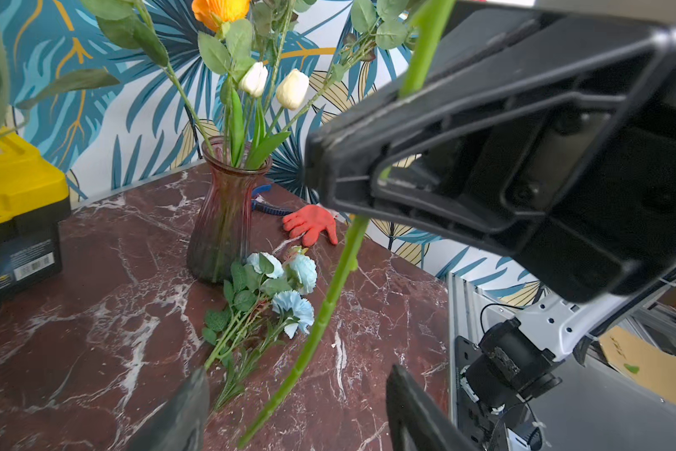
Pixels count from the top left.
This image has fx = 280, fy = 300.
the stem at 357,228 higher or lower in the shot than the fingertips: higher
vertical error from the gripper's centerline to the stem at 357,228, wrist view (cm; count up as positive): 4.5
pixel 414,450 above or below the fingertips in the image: below
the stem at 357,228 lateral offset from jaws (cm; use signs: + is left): -1.9
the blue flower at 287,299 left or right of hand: left
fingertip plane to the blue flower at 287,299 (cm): 27.2
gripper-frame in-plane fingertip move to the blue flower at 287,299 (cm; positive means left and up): (1.4, -21.6)
